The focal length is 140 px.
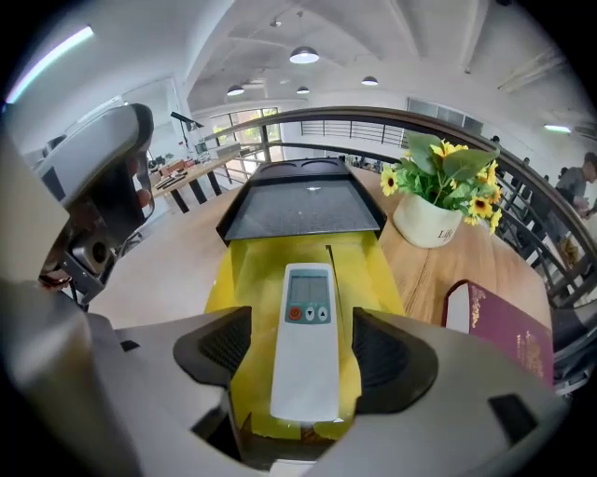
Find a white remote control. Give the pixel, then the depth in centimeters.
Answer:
(305,340), 11.8 centimeters

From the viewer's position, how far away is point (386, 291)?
14.0 cm

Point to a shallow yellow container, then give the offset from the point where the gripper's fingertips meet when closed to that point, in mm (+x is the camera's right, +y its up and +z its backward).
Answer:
[244,270], offset (-75, 5, -100)

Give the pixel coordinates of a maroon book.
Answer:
(499, 326)

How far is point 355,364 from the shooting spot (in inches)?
4.41

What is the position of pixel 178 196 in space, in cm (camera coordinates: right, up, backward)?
(-117.7, 42.9, -111.1)

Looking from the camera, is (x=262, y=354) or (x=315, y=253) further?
(x=315, y=253)

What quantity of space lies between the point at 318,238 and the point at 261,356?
0.181m

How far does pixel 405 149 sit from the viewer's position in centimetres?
433.6

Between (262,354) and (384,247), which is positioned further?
(384,247)

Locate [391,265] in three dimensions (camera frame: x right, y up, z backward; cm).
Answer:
(14.8, -4.1, -19.9)

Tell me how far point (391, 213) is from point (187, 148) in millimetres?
1383

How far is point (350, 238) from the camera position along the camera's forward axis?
0.220 m

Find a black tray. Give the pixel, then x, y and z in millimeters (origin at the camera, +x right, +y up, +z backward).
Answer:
(300, 207), at (4, 49, -208)

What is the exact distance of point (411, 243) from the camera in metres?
0.221

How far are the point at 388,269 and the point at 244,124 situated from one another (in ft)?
5.636

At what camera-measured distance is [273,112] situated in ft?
17.033

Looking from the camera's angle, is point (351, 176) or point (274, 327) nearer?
point (274, 327)

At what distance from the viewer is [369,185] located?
0.388 metres

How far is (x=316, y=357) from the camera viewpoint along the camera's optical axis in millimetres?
107

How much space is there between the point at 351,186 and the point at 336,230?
12.4cm
